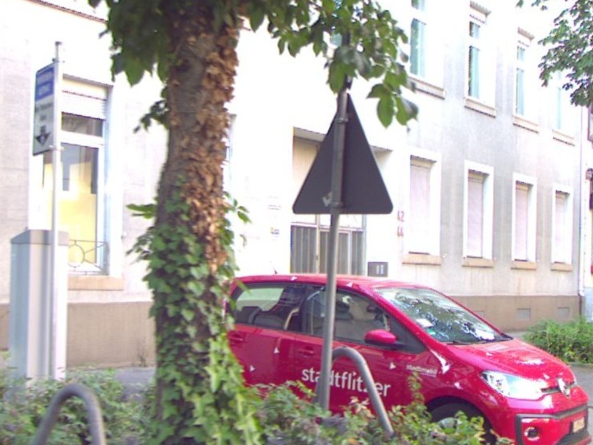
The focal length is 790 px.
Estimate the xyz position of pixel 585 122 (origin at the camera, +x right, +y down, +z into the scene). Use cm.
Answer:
(817, -271, 2370)

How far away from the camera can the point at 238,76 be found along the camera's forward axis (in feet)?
12.5

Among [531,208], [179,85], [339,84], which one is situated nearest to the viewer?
[179,85]

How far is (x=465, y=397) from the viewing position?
6.12 m

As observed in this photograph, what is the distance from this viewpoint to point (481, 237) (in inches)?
744

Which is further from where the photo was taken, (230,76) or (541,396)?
(541,396)

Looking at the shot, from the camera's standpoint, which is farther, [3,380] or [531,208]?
[531,208]

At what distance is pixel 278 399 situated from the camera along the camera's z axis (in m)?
6.91

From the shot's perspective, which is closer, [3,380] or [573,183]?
[3,380]

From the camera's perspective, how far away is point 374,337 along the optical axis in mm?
6312

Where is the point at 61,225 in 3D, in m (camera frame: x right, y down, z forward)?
(-1.95, 0.02, 6.42)

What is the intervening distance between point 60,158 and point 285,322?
2543mm

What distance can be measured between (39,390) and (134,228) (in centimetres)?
529

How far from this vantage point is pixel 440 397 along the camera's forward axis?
624 cm

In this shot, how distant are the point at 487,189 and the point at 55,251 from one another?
14.3 m

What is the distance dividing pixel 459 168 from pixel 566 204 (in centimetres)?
645

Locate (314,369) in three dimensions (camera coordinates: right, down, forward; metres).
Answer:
(0.14, 1.20, 6.67)

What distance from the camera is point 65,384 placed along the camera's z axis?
5.56 m

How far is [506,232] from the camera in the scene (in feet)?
64.3

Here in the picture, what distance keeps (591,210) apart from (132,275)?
56.5 feet

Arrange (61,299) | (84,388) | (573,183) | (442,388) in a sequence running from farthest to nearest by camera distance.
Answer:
(573,183)
(61,299)
(442,388)
(84,388)

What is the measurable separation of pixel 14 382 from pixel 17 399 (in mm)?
404

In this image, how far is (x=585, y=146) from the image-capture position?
23676mm
